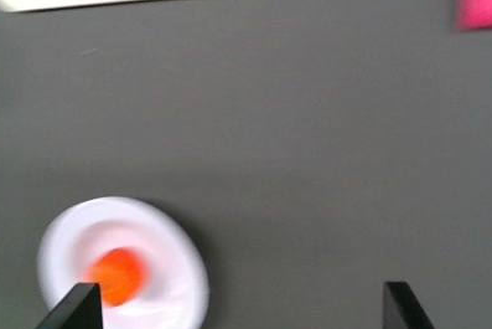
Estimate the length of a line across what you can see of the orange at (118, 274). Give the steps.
Actual size ~ 6.6 cm
Edge pixels: (102, 256), (137, 296)
Size in the image = sqrt((137 - 102)**2 + (296 - 256)**2) = 53 px
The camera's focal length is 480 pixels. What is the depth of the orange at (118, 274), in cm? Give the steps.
Depth = focal length * actual size / size in the image = 480 * 6.6 / 53 = 59.8 cm
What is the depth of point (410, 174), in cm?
52.0
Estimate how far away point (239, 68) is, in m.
0.541
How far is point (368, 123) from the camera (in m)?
0.520
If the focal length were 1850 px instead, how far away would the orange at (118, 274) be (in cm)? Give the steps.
Depth = focal length * actual size / size in the image = 1850 * 6.6 / 53 = 230.4 cm
